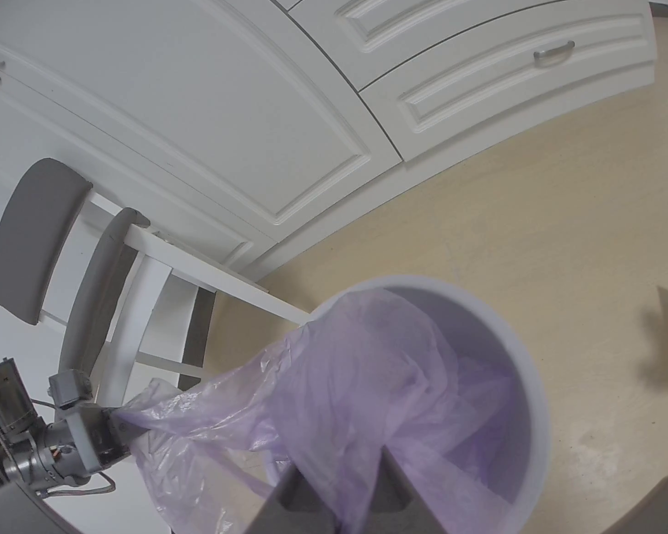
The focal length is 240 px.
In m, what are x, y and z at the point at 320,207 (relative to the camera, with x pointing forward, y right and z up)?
(0.593, -0.034, 0.148)

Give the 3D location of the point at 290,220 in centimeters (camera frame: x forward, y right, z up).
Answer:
(61.8, -11.4, 12.2)

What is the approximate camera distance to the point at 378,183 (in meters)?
0.552

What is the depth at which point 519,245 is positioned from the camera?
1.105ft

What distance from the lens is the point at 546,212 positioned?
32.5cm

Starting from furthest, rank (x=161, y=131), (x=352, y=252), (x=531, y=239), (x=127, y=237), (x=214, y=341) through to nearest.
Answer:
(x=214, y=341)
(x=352, y=252)
(x=161, y=131)
(x=531, y=239)
(x=127, y=237)

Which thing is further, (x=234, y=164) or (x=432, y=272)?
(x=234, y=164)

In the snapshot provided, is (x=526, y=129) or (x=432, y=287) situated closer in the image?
(x=432, y=287)

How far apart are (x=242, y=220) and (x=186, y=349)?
2.109ft

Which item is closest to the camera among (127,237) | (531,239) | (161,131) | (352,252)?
(127,237)

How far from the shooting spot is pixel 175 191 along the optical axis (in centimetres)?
50.8

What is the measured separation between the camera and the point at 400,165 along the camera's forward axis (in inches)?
20.13

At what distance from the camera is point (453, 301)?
13.3 centimetres

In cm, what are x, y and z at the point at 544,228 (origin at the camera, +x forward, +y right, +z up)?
(31.8, 35.2, 7.5)

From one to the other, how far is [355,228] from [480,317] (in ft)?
1.724

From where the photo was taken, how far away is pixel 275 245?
27.20 inches

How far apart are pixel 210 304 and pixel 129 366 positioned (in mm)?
867

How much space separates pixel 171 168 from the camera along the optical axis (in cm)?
45.9

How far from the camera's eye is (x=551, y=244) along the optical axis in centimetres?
30.0

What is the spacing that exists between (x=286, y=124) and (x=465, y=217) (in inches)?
15.38

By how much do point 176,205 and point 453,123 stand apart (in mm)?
663

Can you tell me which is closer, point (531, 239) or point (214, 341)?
point (531, 239)

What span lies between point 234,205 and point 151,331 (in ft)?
2.127
